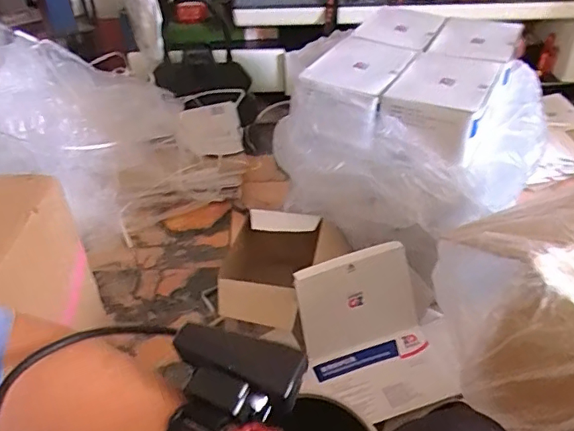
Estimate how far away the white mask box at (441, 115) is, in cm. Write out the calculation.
Opposite edges: (496, 62), (452, 163)
Real size ≈ 23.7 cm
Apparent size = √((496 − 452)² + (163 − 62)²) = 110 px
Focal length ≈ 510 px
Depth = focal length × real size ÷ apparent size = 510 × 23.7 ÷ 110 = 109.9 cm
